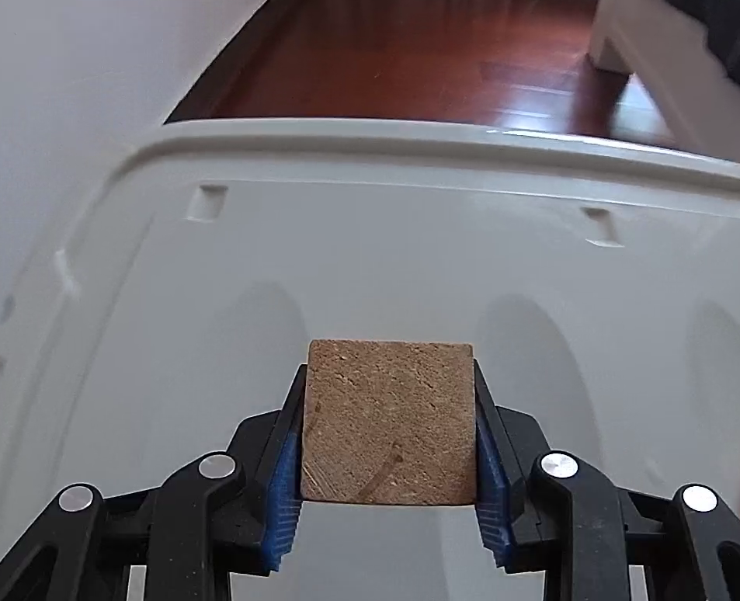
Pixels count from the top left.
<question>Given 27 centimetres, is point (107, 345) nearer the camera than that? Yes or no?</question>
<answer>yes</answer>
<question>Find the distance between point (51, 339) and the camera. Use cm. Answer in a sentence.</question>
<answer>Seen from the camera, point (51, 339) lies at a depth of 20.3 centimetres.</answer>
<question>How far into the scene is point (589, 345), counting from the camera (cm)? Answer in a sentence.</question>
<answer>The distance between the lens and point (589, 345) is 20.6 centimetres.</answer>
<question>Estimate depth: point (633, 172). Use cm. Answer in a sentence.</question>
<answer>Looking through the camera, point (633, 172) is about 27.5 centimetres away.</answer>
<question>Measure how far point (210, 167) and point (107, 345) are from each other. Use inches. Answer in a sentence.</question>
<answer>The distance separating point (210, 167) and point (107, 345) is roughly 5.1 inches.</answer>
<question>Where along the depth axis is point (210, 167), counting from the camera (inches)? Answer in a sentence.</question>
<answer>In this image, the depth of point (210, 167) is roughly 10.9 inches.</answer>
